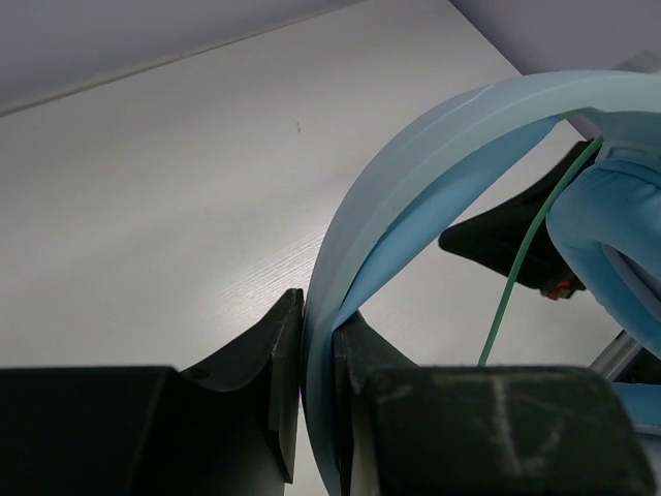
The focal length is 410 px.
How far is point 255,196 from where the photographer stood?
53.8cm

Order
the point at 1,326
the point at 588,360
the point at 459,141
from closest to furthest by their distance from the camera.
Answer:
the point at 459,141 < the point at 1,326 < the point at 588,360

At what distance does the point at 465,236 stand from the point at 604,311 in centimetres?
41.3

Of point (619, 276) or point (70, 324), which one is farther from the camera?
point (70, 324)

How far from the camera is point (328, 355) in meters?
0.110

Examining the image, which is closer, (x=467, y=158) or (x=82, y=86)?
(x=467, y=158)

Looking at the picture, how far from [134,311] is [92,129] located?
25.9cm

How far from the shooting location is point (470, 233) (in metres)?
0.305

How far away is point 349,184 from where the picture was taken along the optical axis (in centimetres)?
57.6

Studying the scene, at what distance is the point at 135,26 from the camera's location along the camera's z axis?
537 millimetres

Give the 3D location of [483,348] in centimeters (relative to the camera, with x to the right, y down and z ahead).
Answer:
(19.0, 12.0, 50.7)

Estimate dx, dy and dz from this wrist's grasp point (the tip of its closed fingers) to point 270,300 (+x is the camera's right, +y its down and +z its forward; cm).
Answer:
(-7.0, 3.9, 33.7)

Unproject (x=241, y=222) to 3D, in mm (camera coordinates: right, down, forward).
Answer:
(-118, -40, 518)

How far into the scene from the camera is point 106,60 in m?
0.553

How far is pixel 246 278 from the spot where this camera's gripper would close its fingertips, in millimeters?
356

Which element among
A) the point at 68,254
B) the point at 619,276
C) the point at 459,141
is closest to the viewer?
the point at 459,141

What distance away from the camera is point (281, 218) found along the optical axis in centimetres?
53.3

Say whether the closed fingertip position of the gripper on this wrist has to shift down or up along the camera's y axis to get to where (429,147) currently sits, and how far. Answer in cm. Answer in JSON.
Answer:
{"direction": "up", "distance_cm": 4.3}

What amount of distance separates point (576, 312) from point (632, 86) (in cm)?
55.8

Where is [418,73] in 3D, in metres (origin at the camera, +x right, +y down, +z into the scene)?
(0.149, -0.313, 0.699)

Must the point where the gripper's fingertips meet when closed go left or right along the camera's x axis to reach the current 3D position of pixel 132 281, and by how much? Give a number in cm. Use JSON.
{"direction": "left", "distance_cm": 22.5}

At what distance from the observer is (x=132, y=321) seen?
44.4 cm

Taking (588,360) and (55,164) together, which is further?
(588,360)

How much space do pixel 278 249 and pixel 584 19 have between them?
62.9 cm

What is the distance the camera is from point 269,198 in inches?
21.28

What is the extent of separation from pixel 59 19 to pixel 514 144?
58.0 centimetres

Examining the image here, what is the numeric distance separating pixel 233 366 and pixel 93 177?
0.520 m
